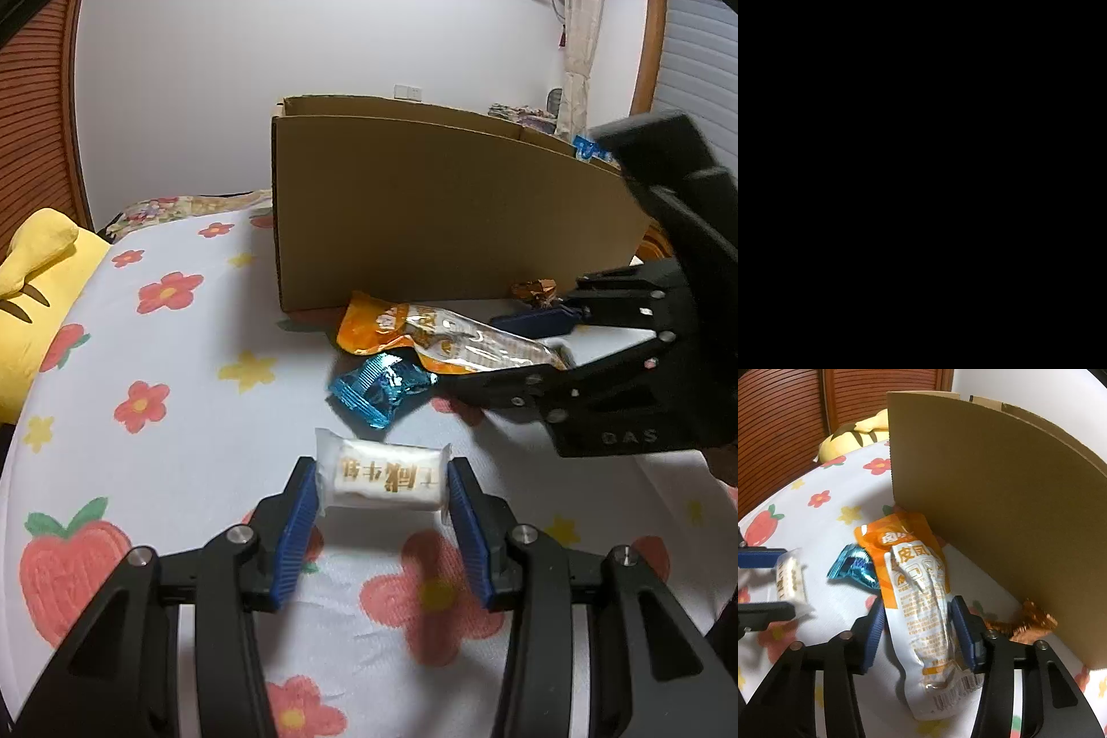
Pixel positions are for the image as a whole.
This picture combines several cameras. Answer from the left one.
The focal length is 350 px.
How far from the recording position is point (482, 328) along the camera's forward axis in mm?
189

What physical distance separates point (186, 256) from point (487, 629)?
0.33 metres

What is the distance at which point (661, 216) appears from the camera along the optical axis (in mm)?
62

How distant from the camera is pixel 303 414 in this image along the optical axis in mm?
166

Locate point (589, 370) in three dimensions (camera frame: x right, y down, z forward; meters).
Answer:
(0.084, 0.000, 0.116)

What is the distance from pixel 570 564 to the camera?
0.214 feet

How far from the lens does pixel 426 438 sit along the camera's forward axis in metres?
0.16

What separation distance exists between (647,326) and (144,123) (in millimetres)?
2166

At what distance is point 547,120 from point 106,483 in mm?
2338

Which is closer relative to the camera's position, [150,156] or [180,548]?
[180,548]

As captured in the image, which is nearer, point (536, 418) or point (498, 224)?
point (536, 418)

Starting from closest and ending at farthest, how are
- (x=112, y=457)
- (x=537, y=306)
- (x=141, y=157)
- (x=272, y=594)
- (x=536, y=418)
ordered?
(x=272, y=594), (x=112, y=457), (x=536, y=418), (x=537, y=306), (x=141, y=157)

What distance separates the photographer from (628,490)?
0.14 meters

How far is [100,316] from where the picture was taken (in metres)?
0.20

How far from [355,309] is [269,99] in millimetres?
1920

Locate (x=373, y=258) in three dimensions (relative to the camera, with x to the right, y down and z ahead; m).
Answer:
(0.002, -0.065, 0.201)

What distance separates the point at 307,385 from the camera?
0.18 m

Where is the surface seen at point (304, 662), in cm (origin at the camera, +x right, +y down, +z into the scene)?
(-2.5, 10.3, 9.0)

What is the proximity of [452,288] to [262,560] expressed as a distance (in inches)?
8.15

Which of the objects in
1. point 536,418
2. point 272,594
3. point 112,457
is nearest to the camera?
point 272,594

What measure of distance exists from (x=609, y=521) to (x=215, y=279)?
0.969 feet

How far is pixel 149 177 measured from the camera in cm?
147.5

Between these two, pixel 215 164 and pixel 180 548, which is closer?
pixel 180 548
